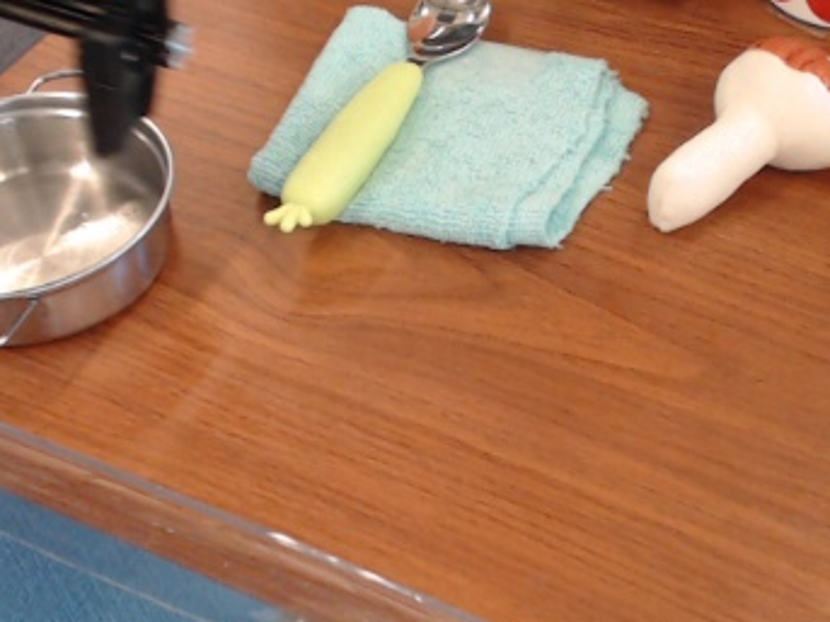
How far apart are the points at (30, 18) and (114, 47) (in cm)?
3.5
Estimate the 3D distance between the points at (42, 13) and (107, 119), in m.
0.04
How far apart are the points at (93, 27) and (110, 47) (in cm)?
0.7
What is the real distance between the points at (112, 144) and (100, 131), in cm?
0.5
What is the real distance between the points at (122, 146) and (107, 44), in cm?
4.2
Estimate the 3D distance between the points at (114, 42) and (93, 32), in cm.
0.7
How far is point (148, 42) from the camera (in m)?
0.42
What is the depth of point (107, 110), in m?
0.44
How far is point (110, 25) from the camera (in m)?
0.42
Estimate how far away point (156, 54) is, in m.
0.43
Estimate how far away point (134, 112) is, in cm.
45.9
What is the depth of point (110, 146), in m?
0.45
